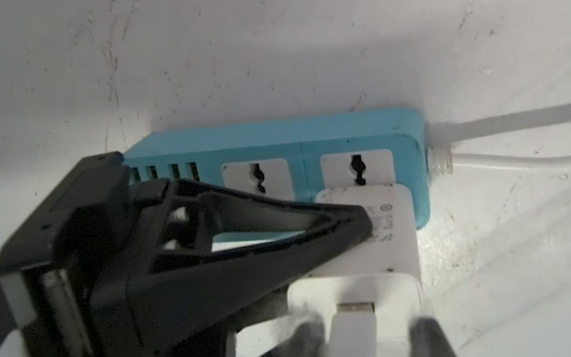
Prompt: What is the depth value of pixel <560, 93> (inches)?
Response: Around 7.1 in.

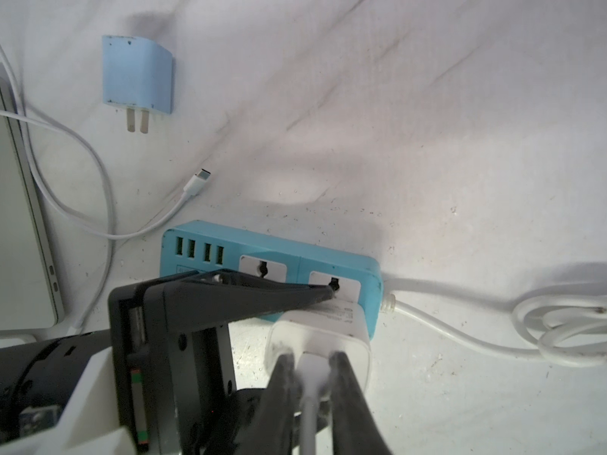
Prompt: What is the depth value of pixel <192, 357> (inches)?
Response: Around 4.9 in.

